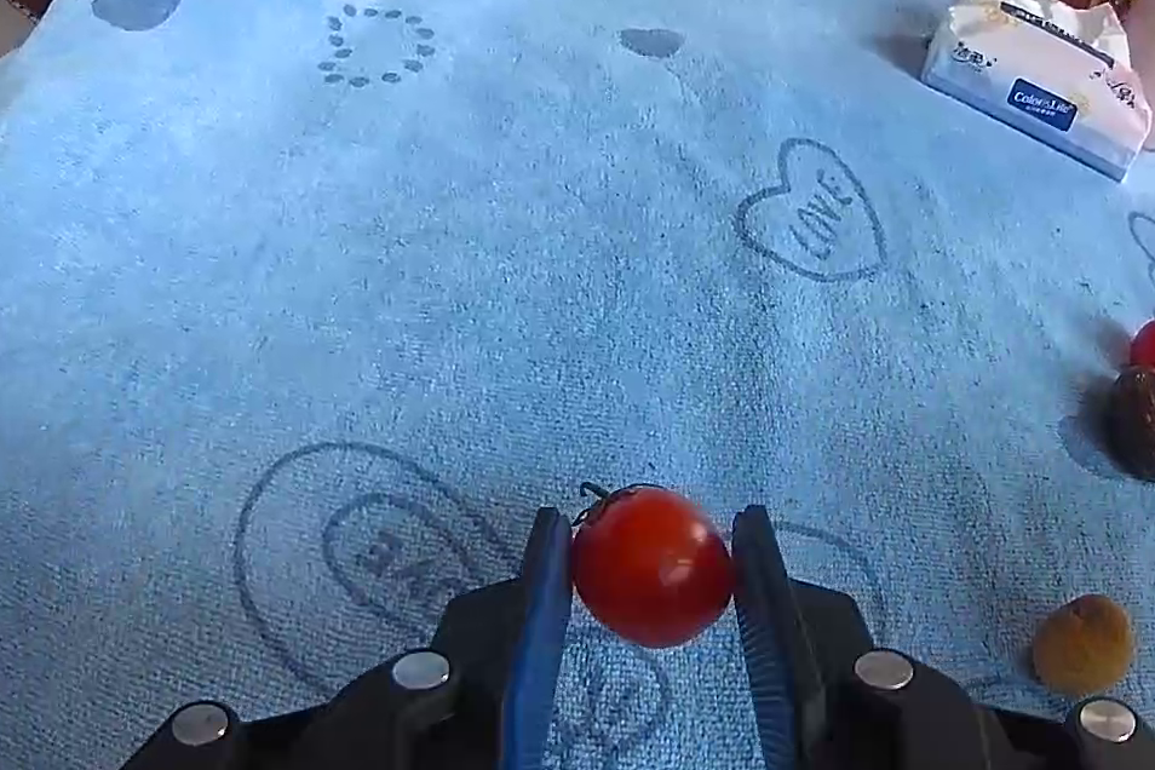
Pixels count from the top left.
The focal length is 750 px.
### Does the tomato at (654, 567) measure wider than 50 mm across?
no

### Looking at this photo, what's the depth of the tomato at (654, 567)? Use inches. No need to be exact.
roughly 4 in

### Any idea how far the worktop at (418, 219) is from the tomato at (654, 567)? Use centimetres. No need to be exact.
roughly 15 cm

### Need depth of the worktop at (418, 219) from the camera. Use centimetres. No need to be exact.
roughly 22 cm

